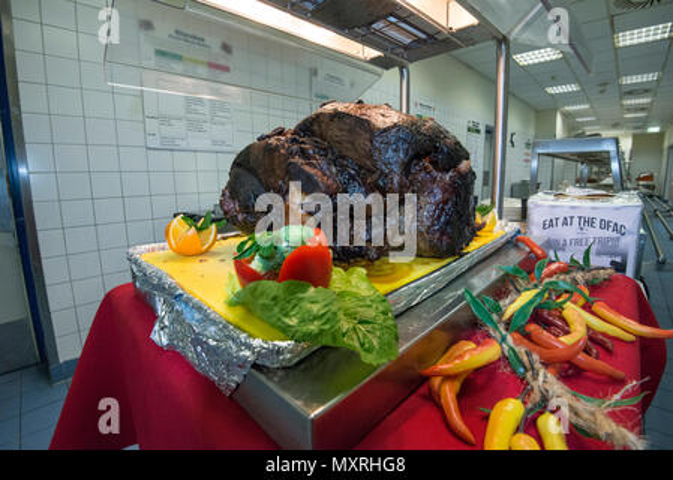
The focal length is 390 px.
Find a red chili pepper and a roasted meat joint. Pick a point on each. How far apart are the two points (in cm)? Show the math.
Red chili pepper: pixel (579, 359), depth ≈ 44.9 cm
Roasted meat joint: pixel (361, 177), depth ≈ 61.4 cm
Gap in the image plane ≈ 33.4 cm
Depth gap = 61.4 - 44.9 = 16.5 cm
Distance = √(gap in the image plane² + depth gap²) = √(33.4² + 16.5²) = 37.3 cm
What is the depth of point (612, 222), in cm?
80.1
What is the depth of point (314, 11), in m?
0.656
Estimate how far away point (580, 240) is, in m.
0.838
